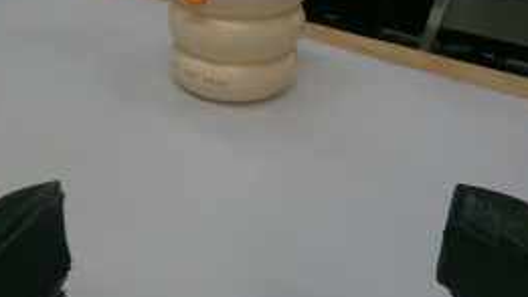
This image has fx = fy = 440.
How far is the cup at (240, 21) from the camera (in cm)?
30.9
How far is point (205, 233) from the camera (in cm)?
22.8
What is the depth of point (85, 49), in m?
0.41
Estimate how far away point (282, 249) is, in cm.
22.1
